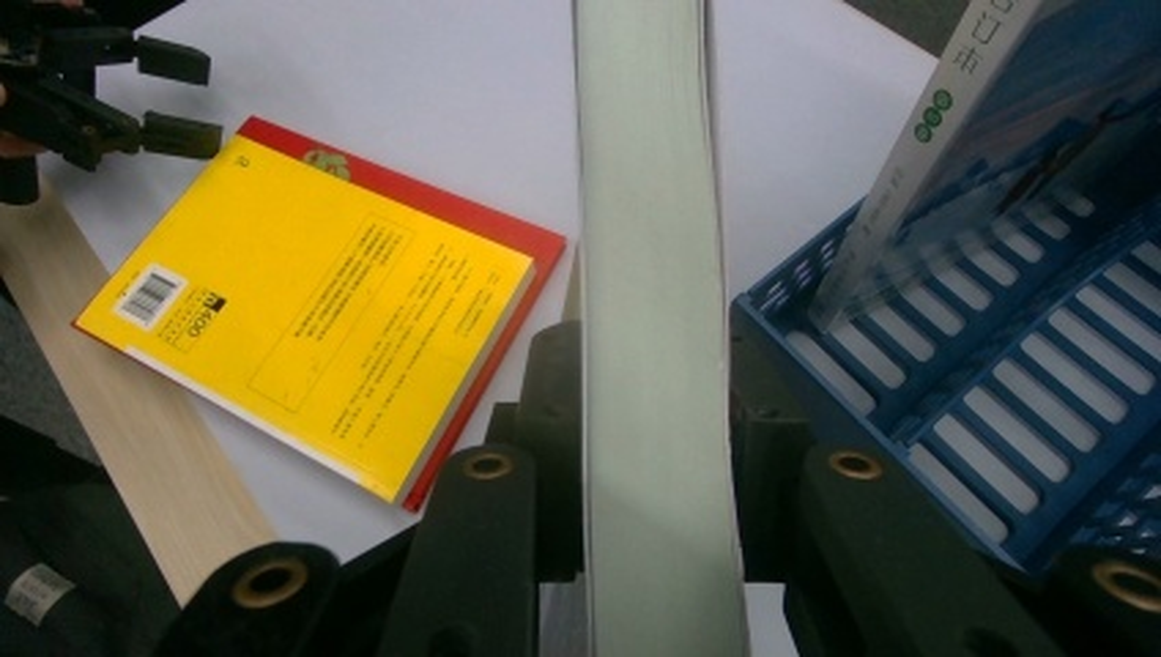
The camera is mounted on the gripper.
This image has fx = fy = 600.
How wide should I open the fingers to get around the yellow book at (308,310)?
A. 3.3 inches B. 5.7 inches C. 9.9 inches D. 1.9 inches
B.
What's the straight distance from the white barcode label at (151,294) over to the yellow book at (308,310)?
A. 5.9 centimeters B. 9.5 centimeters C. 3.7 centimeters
B.
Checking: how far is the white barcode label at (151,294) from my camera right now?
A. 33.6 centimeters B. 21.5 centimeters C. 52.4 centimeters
A.
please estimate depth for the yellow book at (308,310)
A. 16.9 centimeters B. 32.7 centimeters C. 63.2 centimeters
B.
